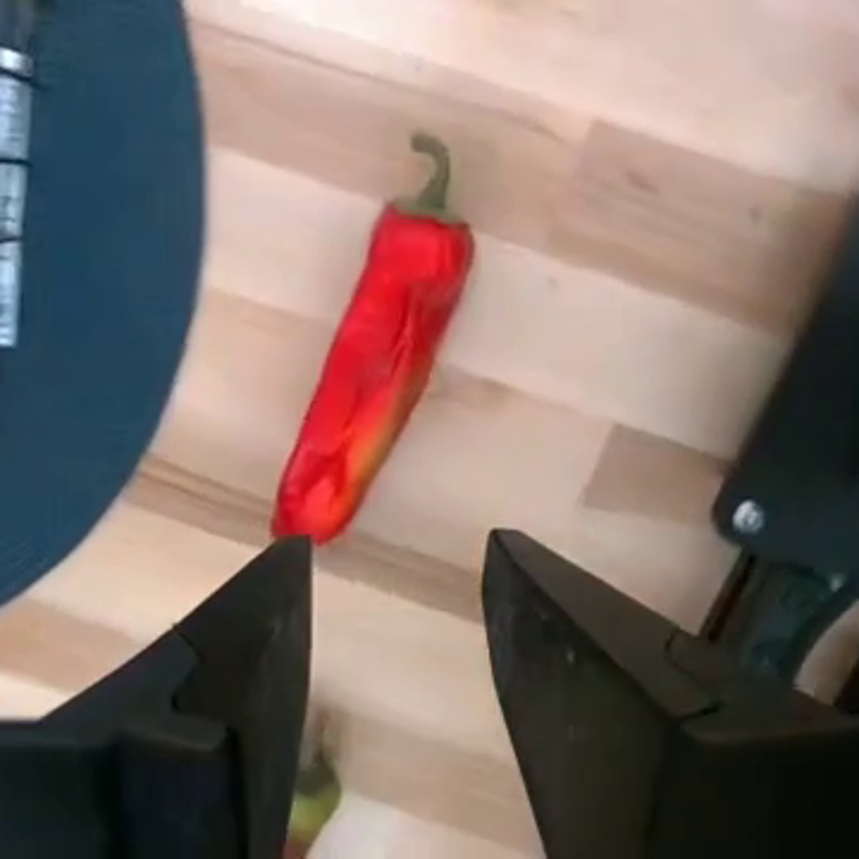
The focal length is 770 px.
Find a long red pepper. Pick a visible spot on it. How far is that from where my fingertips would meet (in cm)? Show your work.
Where the fingertips would meet: pixel (404, 566), depth ≈ 10.9 cm
Long red pepper: pixel (375, 354), depth ≈ 23.0 cm
Forward = object depth − fingertip depth = 23.0 − 10.9 = 12.1 cm
Right of the fingertips ≈ 0.3 cm
Down from the fingertips ≈ -4.2 cm
Straight-line distance = √(forward² + right² + down²) = √(12.1² + 0.3² + (-4.2)²) = 12.8 cm
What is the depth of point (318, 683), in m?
0.297
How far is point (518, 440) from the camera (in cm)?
26.5
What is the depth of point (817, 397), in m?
0.213
